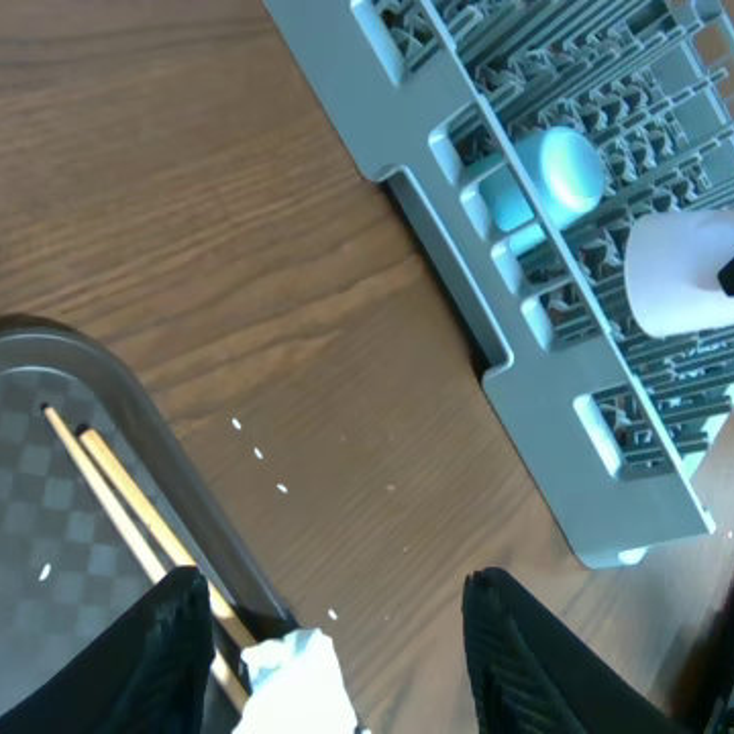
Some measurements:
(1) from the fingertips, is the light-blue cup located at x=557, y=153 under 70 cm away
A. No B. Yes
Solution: B
